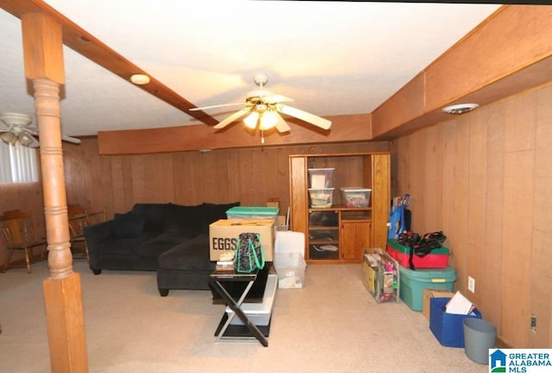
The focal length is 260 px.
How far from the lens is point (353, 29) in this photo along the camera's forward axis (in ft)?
5.06

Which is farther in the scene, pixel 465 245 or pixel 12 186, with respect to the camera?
pixel 12 186

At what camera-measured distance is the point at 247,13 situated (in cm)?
136

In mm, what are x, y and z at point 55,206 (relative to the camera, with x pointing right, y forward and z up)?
(-1232, 1478, -113)

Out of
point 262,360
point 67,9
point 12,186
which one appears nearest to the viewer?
point 67,9

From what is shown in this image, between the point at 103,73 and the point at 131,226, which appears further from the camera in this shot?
the point at 131,226

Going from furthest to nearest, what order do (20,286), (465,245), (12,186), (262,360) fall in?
(12,186) → (20,286) → (465,245) → (262,360)

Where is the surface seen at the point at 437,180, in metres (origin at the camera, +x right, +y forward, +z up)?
(1.78, 2.92, 0.06)

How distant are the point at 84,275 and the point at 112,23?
3.75 meters

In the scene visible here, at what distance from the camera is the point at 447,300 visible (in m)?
2.26

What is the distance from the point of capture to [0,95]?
2564 millimetres

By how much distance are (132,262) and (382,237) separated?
3609 mm

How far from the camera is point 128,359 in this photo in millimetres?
2033

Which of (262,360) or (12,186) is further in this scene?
(12,186)

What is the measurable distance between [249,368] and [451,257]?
220cm

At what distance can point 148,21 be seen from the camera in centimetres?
141

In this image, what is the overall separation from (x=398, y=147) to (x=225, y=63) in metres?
3.05

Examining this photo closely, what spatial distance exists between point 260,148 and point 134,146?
6.76 ft

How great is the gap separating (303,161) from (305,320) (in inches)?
85.0

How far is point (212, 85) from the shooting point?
2.39 m

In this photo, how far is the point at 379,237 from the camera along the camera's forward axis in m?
3.86

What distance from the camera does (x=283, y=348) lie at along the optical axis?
6.91 feet

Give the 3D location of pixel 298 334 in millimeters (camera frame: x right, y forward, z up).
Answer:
(196, 2270, -1271)
